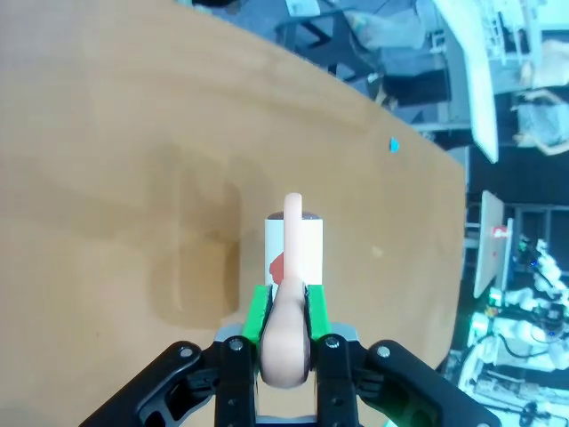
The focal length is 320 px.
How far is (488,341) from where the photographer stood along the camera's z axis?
1.607 meters

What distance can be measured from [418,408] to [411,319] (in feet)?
1.874

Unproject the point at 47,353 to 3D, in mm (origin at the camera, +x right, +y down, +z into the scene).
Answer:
(-156, 89, 159)

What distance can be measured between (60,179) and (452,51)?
4.541 ft

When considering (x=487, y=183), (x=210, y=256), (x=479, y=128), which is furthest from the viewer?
(x=487, y=183)

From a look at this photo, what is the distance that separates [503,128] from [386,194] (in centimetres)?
231.4

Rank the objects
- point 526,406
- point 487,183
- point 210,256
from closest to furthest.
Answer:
point 210,256 → point 526,406 → point 487,183

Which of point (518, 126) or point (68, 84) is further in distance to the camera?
point (518, 126)

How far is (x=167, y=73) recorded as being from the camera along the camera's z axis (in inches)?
8.57

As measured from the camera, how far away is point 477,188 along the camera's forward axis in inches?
160.71

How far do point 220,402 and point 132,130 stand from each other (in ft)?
0.619

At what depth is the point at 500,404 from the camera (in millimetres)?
3064

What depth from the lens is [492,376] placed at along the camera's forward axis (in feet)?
11.604

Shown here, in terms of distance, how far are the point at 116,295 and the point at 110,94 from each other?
0.455ft

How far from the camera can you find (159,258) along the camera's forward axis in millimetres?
223

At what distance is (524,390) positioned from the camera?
10.080 ft

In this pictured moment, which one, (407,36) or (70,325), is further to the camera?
(407,36)

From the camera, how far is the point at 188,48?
8.93 inches

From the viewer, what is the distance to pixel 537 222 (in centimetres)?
340.9

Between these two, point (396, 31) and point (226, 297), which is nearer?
point (226, 297)

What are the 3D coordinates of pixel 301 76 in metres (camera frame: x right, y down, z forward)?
(0.020, -0.155, 0.325)

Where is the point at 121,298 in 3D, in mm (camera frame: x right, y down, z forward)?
(-113, 55, 201)
